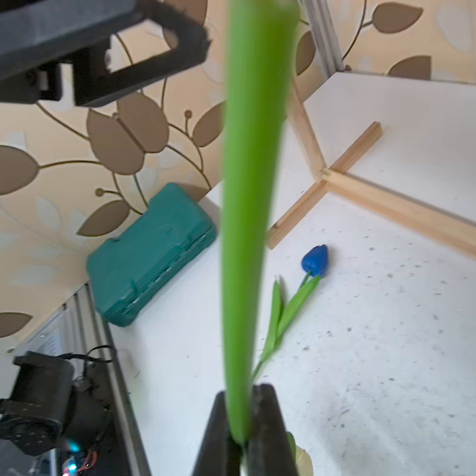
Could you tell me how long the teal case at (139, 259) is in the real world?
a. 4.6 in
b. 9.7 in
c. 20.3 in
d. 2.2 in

b.

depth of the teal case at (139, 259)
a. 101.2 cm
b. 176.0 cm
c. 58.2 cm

c.

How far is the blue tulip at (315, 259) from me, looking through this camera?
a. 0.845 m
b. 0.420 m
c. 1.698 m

b.

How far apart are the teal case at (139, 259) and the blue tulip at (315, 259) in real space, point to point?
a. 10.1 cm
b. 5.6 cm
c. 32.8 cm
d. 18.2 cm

c.

